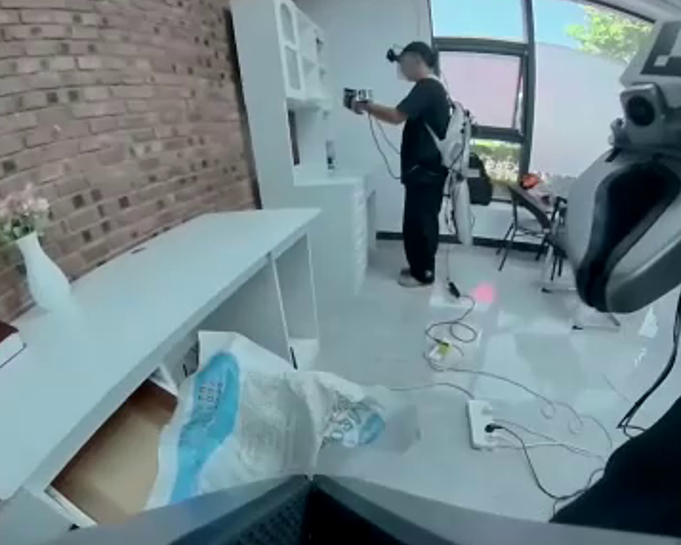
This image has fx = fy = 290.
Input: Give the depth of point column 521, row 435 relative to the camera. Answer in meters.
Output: 1.010 m
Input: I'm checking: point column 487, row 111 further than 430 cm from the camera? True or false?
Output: false
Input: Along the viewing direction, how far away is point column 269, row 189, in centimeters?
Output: 192.5 cm
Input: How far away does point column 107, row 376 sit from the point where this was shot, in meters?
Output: 0.353 m
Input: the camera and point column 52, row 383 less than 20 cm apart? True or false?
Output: false
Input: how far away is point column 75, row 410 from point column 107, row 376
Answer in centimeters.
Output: 7.8 cm
